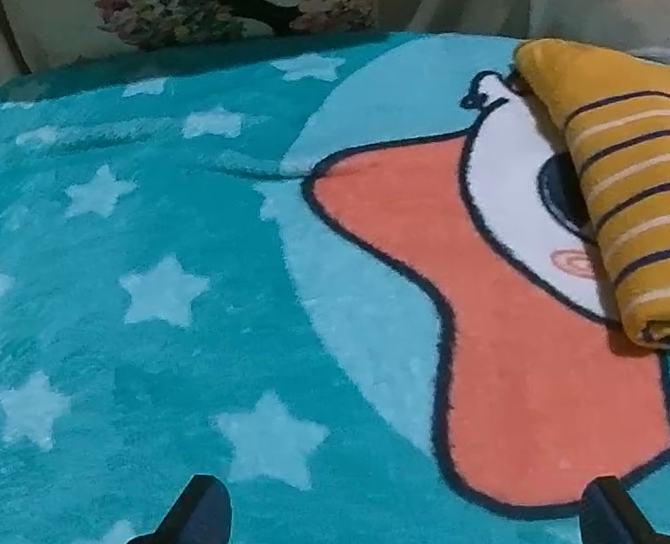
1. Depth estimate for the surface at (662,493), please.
Around 0.220 meters.
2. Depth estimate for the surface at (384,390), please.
Around 0.268 meters.
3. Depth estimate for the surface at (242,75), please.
Around 0.441 meters.
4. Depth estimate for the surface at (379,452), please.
Around 0.249 meters.
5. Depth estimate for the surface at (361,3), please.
Around 0.462 meters.
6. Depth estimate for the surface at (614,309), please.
Around 0.288 meters.
